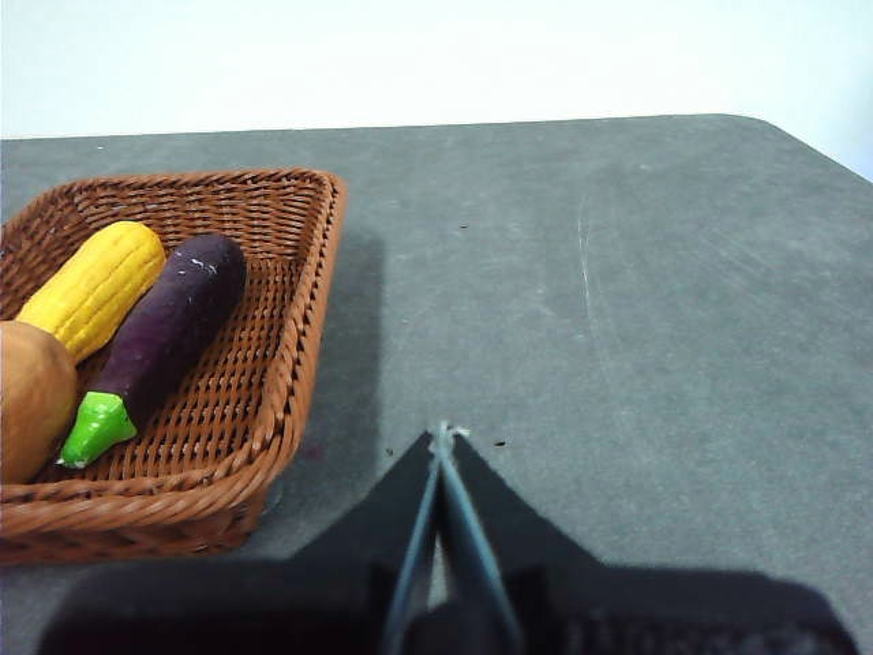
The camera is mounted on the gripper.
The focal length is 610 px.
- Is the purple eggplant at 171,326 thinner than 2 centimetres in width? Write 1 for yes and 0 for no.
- 0
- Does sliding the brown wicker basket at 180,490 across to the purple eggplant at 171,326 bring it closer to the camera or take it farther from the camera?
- farther
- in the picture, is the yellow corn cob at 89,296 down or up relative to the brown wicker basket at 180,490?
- up
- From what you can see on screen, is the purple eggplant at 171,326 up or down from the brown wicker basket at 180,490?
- up
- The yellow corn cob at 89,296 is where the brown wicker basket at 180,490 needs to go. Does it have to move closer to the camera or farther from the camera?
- farther
